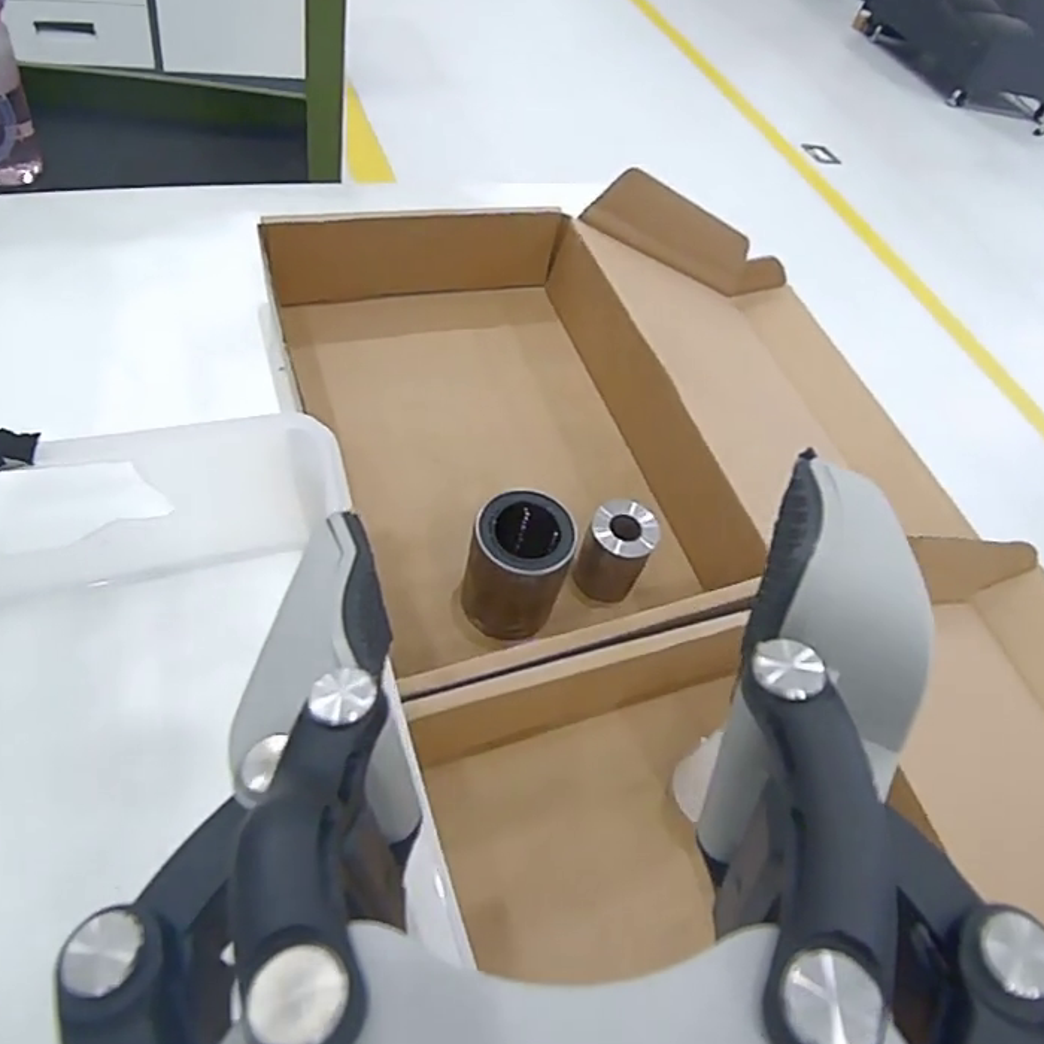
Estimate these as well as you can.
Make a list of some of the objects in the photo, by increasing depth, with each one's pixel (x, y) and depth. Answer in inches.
- dark metal cylinder: [521, 551], 14.8 in
- dark metal cylinder: [622, 534], 15.9 in

